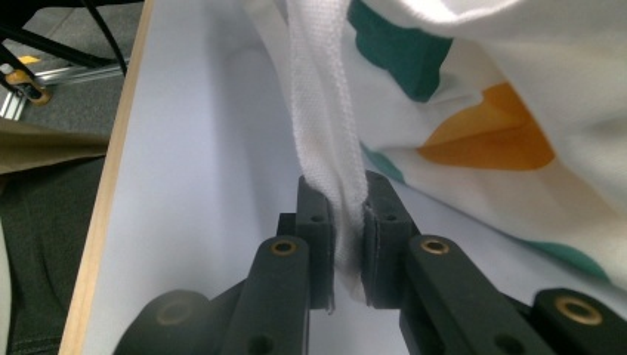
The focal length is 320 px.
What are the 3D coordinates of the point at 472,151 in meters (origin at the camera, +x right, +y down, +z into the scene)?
(0.094, -0.015, 0.190)

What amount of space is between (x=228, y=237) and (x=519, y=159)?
176mm

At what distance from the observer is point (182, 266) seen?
0.180 metres

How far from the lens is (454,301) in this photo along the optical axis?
0.178 ft

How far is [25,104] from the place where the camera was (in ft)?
3.847

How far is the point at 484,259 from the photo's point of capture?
0.552 ft

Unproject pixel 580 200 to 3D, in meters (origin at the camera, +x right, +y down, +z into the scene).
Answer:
(0.143, 0.013, 0.171)

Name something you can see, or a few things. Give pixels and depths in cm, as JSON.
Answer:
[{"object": "white handle strap", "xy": [326, 126], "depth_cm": 9.4}]

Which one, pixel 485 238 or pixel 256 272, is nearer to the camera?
pixel 256 272

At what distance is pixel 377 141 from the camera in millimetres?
195

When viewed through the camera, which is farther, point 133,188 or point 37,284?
point 37,284

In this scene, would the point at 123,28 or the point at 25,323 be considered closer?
the point at 25,323

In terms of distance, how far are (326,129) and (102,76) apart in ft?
4.735

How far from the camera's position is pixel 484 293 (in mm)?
56

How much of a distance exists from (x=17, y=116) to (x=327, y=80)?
4.905 ft

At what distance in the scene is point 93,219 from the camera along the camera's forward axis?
20.2cm

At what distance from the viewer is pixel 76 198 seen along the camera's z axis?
31.0 cm

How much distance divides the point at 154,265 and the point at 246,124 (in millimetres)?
108
